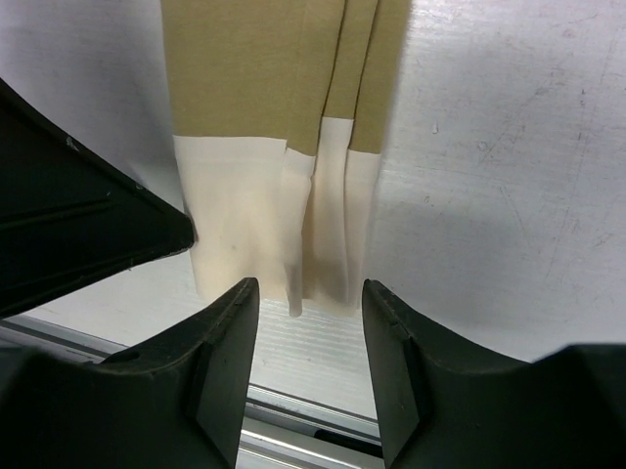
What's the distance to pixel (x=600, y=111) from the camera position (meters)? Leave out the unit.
0.120
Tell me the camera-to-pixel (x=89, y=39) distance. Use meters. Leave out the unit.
0.157
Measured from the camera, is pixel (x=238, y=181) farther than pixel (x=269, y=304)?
nope
